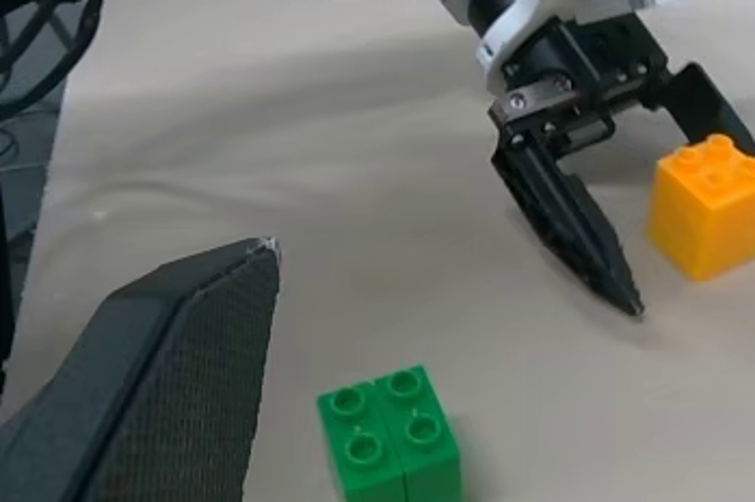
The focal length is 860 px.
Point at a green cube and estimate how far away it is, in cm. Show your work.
Pixel: (396, 457)
Endpoints: (338, 478), (457, 447)
Apparent size = sqrt((457 - 338)^2 + (478 - 447)^2) = 123 px
Actual size: about 3.0 cm
Distance = focal length * actual size / apparent size = 860 * 3.0 / 123 = 21.0 cm
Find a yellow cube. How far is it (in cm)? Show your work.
Pixel: (712, 193)
Endpoints: (692, 277), (727, 136)
Apparent size = sqrt((727 - 692)^2 + (277 - 136)^2) = 145 px
Actual size: about 5.2 cm
Distance = focal length * actual size / apparent size = 860 * 5.2 / 145 = 30.8 cm
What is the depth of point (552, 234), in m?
0.30
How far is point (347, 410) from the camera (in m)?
0.22
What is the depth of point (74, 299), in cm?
30.0
